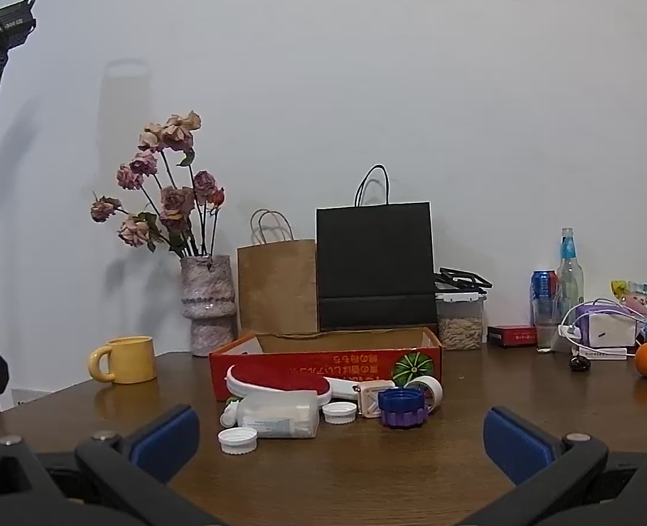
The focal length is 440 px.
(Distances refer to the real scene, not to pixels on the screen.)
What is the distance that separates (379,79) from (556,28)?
0.534 meters

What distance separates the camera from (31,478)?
60 mm

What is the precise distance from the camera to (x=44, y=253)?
1.239m

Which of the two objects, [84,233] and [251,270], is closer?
[251,270]

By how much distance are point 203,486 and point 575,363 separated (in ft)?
1.937

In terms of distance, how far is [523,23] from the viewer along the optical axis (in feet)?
3.217

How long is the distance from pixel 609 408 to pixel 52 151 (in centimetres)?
160.7

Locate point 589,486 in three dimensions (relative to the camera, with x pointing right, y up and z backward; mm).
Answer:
(55, -45, -69)

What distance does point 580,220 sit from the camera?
3.097ft

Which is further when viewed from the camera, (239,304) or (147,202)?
(147,202)

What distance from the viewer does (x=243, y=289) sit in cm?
105.5

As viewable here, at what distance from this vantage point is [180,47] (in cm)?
116.4

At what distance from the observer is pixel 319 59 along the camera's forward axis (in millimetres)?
1081

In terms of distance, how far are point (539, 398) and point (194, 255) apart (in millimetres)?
814

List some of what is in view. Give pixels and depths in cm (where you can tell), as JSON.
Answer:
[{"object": "brown wooden table", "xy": [522, 407]}, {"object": "clear plastic bottle", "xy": [278, 414]}, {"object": "white tape roll", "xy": [428, 389], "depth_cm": 49.3}, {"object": "red cardboard box", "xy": [325, 361], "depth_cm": 58.2}, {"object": "blue-purple ridged lid", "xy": [402, 406], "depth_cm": 44.8}]

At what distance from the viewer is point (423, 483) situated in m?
0.319

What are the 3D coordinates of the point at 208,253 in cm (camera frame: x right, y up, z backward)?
(-29.7, 2.7, -110.6)

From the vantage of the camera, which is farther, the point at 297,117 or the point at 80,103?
the point at 80,103
